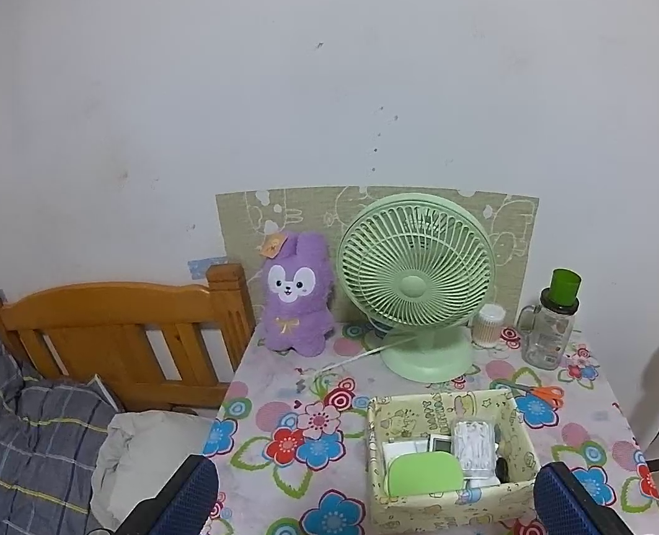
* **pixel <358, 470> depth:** 47 cm.
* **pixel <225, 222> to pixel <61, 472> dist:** 71 cm.
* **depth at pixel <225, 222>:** 73 cm.
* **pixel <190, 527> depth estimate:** 8 cm.
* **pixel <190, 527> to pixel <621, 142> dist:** 80 cm.
